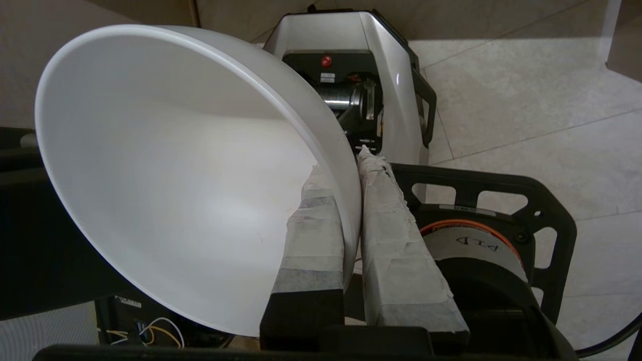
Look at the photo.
From the look of it, the point at <561, 184> is 1058 mm from the camera.
Checking the point at <568, 326> against the point at <421, 40>, the one with less depth is the point at <421, 40>.
The point at <610, 71> and the point at <421, 40> sit about 521 mm from each other.
